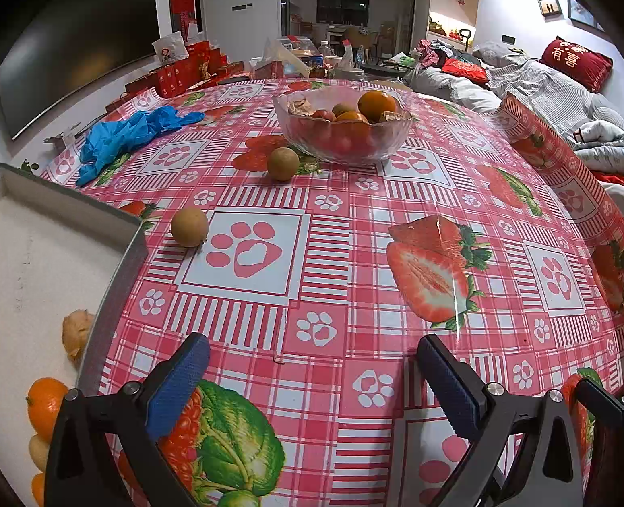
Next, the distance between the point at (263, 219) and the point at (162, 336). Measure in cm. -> Roughly 9.8 centimetres.
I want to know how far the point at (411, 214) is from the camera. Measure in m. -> It's about 0.170 metres away.
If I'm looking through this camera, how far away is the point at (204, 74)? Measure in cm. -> It's about 177.7 centimetres away.
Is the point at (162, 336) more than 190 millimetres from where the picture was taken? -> no
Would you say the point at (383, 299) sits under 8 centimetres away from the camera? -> no
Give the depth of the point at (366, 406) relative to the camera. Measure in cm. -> I'd estimate 9.3 centimetres.
